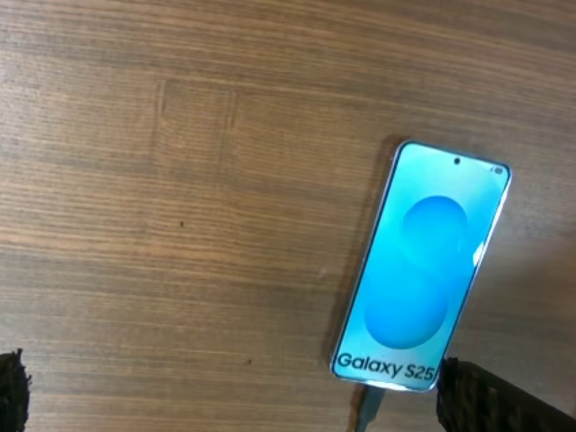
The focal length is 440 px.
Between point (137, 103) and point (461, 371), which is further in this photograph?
point (137, 103)

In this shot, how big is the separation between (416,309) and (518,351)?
3.44 inches

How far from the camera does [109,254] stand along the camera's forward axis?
0.230 metres

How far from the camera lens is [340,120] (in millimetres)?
243

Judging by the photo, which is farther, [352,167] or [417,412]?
[417,412]

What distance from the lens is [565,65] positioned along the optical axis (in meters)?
0.265

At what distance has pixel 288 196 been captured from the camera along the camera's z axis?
0.246m

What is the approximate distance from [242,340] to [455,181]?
0.151 meters

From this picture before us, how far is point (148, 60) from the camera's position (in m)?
0.216

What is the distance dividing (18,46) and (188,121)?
0.291 feet

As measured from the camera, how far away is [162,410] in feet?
0.837

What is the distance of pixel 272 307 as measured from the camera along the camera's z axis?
257 millimetres

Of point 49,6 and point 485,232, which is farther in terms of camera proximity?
point 485,232

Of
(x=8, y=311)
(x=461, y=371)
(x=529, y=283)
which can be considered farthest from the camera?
(x=529, y=283)

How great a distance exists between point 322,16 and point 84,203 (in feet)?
0.514

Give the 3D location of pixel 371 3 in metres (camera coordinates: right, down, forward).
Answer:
(0.042, -0.110, 0.234)

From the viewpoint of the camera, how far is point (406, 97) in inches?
9.78

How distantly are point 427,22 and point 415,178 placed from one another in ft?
0.270

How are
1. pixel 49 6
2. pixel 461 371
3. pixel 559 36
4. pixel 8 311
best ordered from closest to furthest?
pixel 461 371
pixel 49 6
pixel 8 311
pixel 559 36

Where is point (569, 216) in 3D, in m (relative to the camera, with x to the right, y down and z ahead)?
(0.171, 0.001, 0.286)

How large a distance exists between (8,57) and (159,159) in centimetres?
8.7

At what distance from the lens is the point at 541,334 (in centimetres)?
30.1

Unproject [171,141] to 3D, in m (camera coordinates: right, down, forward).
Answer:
(-0.061, -0.039, 0.226)
